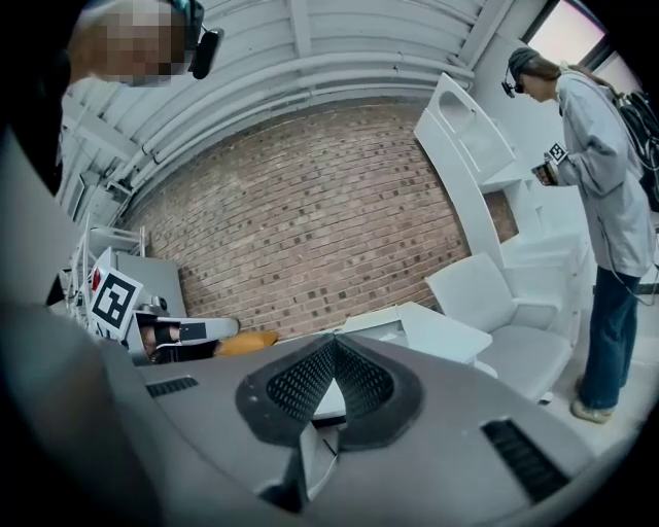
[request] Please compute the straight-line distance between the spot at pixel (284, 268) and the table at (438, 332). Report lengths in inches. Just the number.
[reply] 34.1
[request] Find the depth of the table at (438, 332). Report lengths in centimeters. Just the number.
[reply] 45.3
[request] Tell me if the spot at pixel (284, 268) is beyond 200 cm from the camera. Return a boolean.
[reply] false
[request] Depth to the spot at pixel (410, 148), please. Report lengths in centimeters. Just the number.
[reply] 99.9
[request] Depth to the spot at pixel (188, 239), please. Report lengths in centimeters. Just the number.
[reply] 100.9
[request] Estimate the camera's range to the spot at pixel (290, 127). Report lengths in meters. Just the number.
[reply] 1.048
